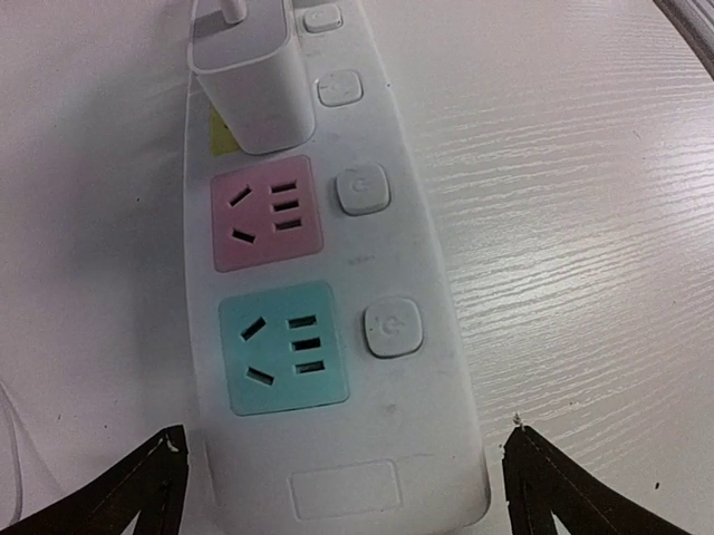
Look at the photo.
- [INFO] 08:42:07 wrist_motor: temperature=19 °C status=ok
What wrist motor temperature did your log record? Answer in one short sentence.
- The log recorded a wrist motor temperature of 19 °C.
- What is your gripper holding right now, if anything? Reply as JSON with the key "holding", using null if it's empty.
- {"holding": null}
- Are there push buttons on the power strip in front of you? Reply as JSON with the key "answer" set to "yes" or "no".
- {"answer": "yes"}
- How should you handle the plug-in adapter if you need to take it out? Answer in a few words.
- Grip its body, pull straight out
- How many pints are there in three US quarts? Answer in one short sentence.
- There are six US pints in three US quarts.
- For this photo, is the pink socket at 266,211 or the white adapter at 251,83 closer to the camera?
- In the depth comparison of the pink socket at 266,211 and the white adapter at 251,83, the closer one is the white adapter.
